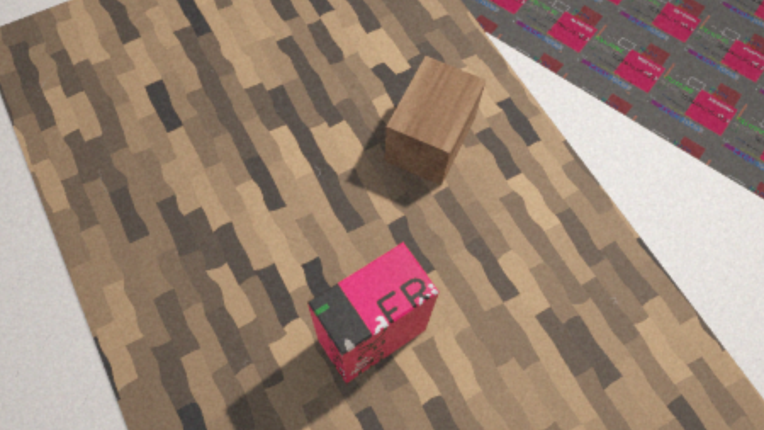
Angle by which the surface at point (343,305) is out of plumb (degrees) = 90
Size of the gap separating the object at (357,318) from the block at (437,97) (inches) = 2.3
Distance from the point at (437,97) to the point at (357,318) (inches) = 4.7
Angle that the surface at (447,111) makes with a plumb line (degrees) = 90
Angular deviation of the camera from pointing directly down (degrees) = 24
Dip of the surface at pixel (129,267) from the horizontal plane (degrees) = 0
